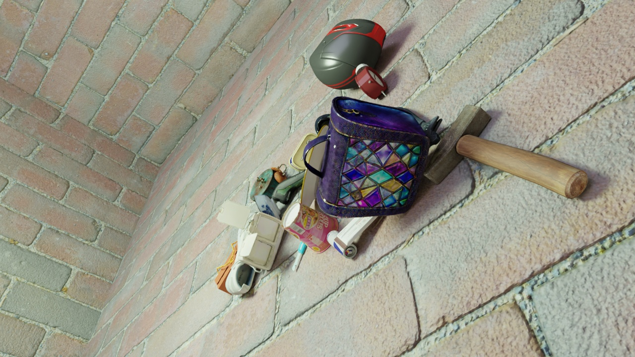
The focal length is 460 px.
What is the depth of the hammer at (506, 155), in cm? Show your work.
Edges: (454, 120), (577, 197)
Actual size across the view ≈ 23.5 cm
Apparent size = sqrt((577 - 454)^2 + (197 - 120)^2) = 145 px
Distance from the camera = focal length * actual size / apparent size = 460 * 23.5 / 145 = 74.6 cm
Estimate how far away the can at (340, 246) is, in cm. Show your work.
Edges: (328, 233), (355, 255)
Actual size across the view ≈ 7.7 cm
Apparent size = sqrt((355 - 328)^2 + (255 - 233)^2) = 35 px
Distance from the camera = focal length * actual size / apparent size = 460 * 7.7 / 35 = 101.2 cm
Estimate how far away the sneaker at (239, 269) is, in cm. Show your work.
Edges: (244, 230), (228, 292)
Actual size across the view ≈ 18.1 cm
Apparent size = sqrt((244 - 228)^2 + (292 - 230)^2) = 64 px
Distance from the camera = focal length * actual size / apparent size = 460 * 18.1 / 64 = 130.1 cm
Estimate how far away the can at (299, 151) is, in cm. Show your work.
Edges: (311, 133), (295, 169)
Actual size across the view ≈ 11.7 cm
Apparent size = sqrt((311 - 295)^2 + (169 - 133)^2) = 39 px
Distance from the camera = focal length * actual size / apparent size = 460 * 11.7 / 39 = 138.0 cm
